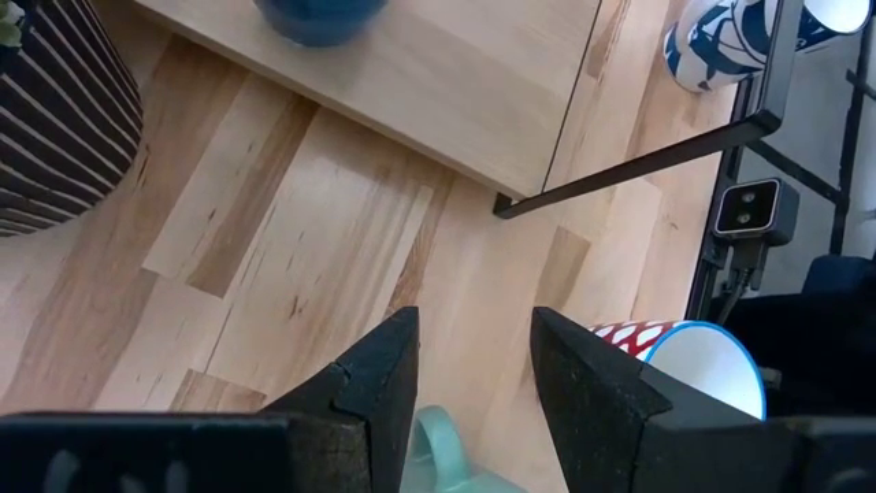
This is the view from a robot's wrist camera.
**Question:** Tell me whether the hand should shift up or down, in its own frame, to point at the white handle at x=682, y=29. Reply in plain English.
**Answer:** For pointing at the white handle at x=682, y=29, the required vertical shift in the gripper's frame is up.

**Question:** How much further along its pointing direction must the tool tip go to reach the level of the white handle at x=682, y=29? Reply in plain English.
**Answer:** I'd say 29.9 cm.

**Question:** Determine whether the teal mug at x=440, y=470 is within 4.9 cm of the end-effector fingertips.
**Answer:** no

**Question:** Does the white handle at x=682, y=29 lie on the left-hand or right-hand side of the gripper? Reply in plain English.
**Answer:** That's right.

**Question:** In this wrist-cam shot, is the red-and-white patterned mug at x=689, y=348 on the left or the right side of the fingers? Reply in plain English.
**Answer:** Looks like right.

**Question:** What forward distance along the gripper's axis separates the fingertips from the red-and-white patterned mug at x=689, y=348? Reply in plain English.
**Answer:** Close to 10.6 cm.

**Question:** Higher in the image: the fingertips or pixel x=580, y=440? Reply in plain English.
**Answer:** In the image, the fingertips appear higher than pixel x=580, y=440.

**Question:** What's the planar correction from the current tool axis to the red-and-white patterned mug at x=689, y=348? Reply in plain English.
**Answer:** The gripper should go 12.1 cm to the right and 7.3 cm down.

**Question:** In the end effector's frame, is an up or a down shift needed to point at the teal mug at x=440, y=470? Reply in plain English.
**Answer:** For pointing at the teal mug at x=440, y=470, the required vertical shift in gripper coordinates is down.

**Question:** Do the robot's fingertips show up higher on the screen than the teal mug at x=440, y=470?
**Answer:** Yes.

